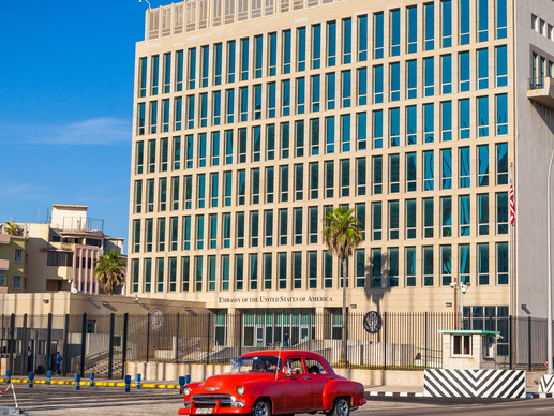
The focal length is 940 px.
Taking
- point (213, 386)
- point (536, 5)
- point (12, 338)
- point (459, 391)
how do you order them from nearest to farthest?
point (213, 386) → point (459, 391) → point (12, 338) → point (536, 5)

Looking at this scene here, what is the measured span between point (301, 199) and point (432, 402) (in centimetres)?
4589

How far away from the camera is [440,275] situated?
69.1 meters

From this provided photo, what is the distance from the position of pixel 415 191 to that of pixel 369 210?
4313 millimetres

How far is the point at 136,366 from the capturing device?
2039 inches

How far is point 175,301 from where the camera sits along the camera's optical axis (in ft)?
258

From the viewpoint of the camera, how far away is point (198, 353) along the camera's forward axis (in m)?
53.8

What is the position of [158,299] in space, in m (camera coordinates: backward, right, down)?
(-75.97, -9.58, 7.38)

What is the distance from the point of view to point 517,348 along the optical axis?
54562mm

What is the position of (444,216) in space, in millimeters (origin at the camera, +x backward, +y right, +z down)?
(-69619, 12380, 596)

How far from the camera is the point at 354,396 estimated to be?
2229cm

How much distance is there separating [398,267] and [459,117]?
39.9 feet

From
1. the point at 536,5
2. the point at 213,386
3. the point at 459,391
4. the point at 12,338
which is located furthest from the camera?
the point at 536,5

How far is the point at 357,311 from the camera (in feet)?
238

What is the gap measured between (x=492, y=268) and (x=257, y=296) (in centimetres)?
2126

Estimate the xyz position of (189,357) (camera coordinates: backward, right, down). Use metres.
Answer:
(-52.23, -4.87, 8.28)

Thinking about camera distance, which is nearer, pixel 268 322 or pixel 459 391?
pixel 459 391

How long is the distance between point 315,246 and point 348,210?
7.24 meters

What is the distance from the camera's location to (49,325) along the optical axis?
5160cm

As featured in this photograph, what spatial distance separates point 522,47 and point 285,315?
28.1 meters

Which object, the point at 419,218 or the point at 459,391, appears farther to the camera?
the point at 419,218

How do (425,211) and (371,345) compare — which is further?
(425,211)

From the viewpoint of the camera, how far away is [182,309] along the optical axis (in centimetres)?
7946
